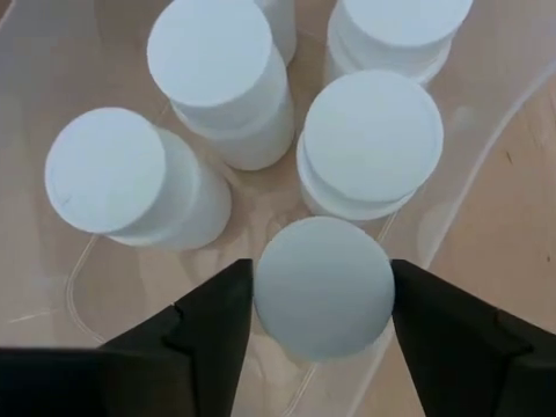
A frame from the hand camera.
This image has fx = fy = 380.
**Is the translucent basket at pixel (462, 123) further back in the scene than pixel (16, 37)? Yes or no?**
No.

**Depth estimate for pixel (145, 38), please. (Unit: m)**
Roughly 0.186 m.

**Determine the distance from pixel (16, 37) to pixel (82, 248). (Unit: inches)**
I'd say 4.6 in.

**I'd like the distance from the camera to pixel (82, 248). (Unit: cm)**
17.6 cm.

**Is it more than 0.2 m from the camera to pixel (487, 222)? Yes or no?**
No.

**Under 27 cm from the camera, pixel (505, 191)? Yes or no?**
Yes.

